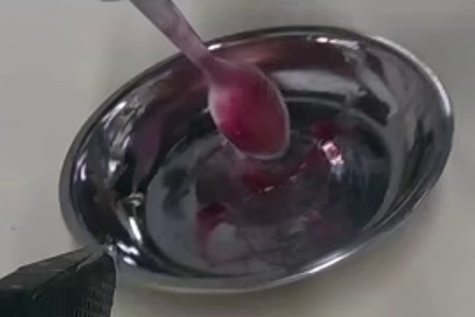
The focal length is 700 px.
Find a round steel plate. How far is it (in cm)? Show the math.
Position in the image: (423, 113)
Endpoints: (71, 234), (442, 86)
Size in the image = sqrt((442 - 71)**2 + (234 - 86)**2) = 399 px
Physical size ~ 13.1 cm
Distance from the camera = focal length * physical size / size in the image = 700 * 13.1 / 399 = 23.0 cm
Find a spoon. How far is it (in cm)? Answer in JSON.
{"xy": [241, 106], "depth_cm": 24.2}
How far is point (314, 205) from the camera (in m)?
0.240
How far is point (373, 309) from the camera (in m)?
0.209
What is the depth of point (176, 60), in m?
0.276
